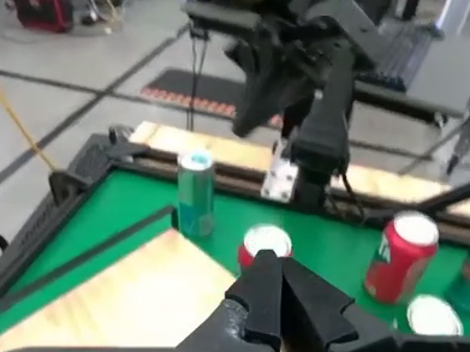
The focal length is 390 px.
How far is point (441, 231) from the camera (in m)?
0.640
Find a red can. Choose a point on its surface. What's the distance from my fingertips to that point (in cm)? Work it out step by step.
Where the fingertips would meet: pixel (272, 274), depth ≈ 11.0 cm
Red can: pixel (408, 246), depth ≈ 47.7 cm
Ahead = object depth − fingertip depth = 47.7 − 11.0 = 36.7 cm
Right of the fingertips ≈ 20.1 cm
Down from the fingertips ≈ 3.0 cm
Distance = √(ahead² + right² + down²) = √(36.7² + 20.1² + 3.0²) = 42.0 cm
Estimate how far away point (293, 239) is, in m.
0.624
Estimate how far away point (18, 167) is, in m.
2.045
